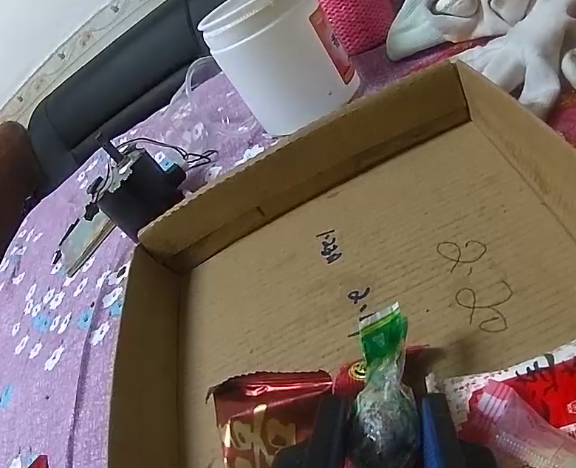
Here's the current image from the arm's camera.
Measured from the camera, the farther of point (152,77) and point (21,410) is point (152,77).
Measured from the camera, the farther of point (32,421) and point (180,25) is point (180,25).
Measured from the camera, the farther of point (418,203) and point (129,431) is point (418,203).
The distance from the camera to point (472,170) is 0.201 m.
The distance from point (472,170) to point (180,25) is 1.320 m.
A string stretched from point (152,77) to point (32,421) would measure 1.276 m.
Point (21,410) and point (129,431) are 0.216 m apart.
